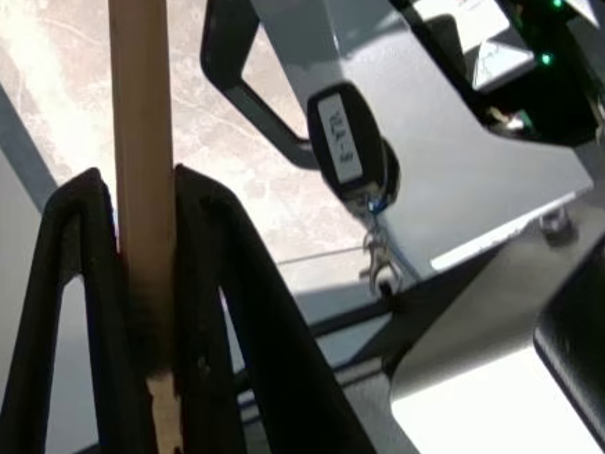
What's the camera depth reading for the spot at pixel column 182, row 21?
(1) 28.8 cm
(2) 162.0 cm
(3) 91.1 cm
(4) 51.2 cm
(3) 91.1 cm
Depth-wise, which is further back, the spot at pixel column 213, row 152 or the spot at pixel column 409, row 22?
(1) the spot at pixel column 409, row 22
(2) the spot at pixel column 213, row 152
(2) the spot at pixel column 213, row 152
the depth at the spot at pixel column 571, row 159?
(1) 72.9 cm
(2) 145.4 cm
(1) 72.9 cm
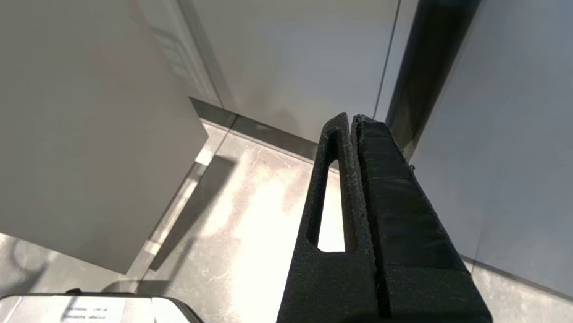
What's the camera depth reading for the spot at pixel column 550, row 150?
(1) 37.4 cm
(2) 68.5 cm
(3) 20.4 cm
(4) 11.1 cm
(1) 37.4 cm
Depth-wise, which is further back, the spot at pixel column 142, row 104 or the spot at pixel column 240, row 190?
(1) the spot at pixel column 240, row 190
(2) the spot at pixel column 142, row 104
(1) the spot at pixel column 240, row 190
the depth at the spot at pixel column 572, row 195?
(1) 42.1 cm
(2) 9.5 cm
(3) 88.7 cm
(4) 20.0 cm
(1) 42.1 cm
